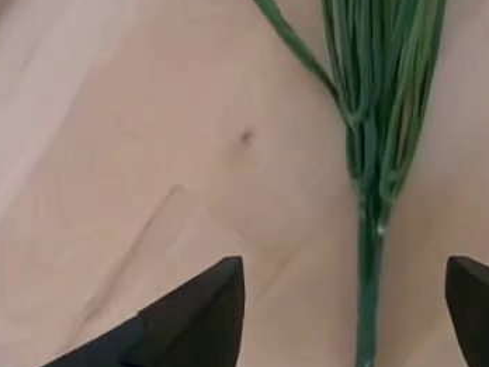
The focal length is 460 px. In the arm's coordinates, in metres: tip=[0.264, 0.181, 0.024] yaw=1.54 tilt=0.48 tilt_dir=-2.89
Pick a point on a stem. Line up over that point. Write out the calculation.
Stem: at (371, 231)
Spot straight below the gripper: (352, 278)
Gap right in the picture: about 0.007 m
Gap up in the picture: about 0.014 m
Picture right, in the arm's axes = (cos(yaw), sin(yaw)) = (cos(1.54), sin(1.54)) = (0.031, 1.000)
Picture up, in the arm's axes = (-sin(yaw), cos(yaw)) = (-1.000, 0.031)
Move = gap right * picture right + gap up * picture up = 0.007 * (0.031, 1.000) + 0.014 * (-1.000, 0.031) = (-0.014, 0.007) m
New position = tip + move = (0.264, 0.181) + (-0.014, 0.007) = (0.250, 0.188) m
Length of the move = sqrt((-0.014)^2 + 0.007^2) = 0.016 m
Lined up before moving (within 0.02 m)? 0.016 < 0.02, so yes
